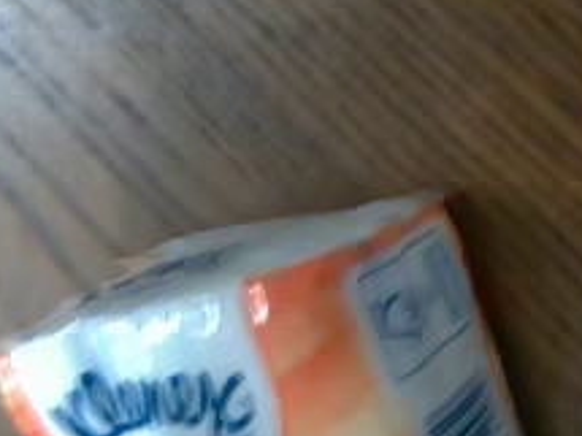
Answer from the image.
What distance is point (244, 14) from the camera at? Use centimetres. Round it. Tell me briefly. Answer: In this image, the depth of point (244, 14) is roughly 10 cm.
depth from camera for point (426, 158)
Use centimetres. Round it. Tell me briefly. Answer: From the lens, point (426, 158) is about 10 cm away.
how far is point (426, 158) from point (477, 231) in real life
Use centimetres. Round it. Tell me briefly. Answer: Measured point to point, point (477, 231) and point (426, 158) are 1 cm apart.
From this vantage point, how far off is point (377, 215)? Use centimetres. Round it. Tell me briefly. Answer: From the viewpoint of this photo, point (377, 215) is 9 cm away.
